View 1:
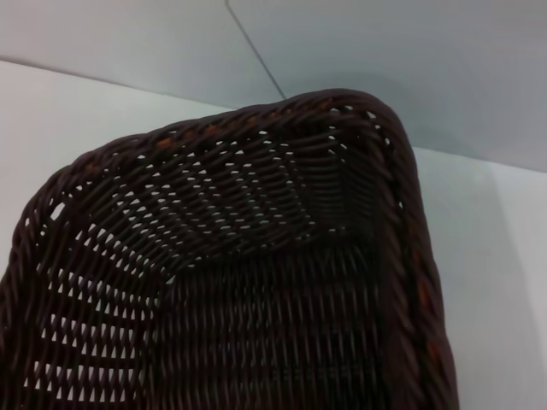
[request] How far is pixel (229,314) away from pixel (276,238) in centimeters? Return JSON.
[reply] {"result_cm": 5.6}
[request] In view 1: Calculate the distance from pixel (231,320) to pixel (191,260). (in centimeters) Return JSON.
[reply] {"result_cm": 5.3}
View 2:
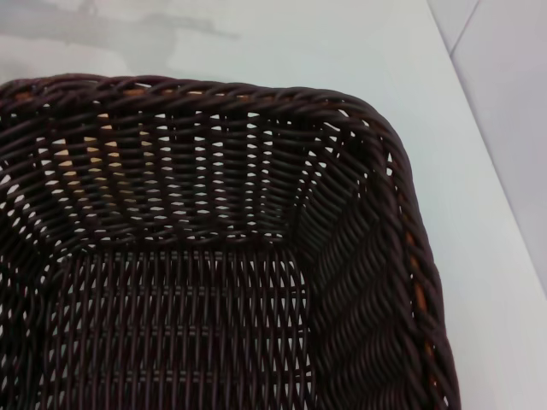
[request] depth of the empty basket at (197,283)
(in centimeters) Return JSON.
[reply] {"result_cm": 32.1}
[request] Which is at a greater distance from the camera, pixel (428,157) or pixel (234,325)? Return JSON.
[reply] {"result": "pixel (428,157)"}
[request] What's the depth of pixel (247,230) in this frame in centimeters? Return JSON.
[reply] {"result_cm": 33.8}
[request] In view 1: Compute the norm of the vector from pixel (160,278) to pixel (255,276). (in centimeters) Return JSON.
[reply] {"result_cm": 6.7}
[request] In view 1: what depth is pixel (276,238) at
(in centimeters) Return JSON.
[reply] {"result_cm": 33.1}
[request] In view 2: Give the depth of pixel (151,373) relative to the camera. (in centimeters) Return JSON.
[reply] {"result_cm": 28.6}
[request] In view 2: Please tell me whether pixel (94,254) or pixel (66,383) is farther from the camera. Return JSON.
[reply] {"result": "pixel (94,254)"}
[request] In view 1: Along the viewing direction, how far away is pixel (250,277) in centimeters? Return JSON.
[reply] {"result_cm": 33.4}
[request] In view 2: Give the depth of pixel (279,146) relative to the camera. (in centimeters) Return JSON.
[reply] {"result_cm": 27.8}
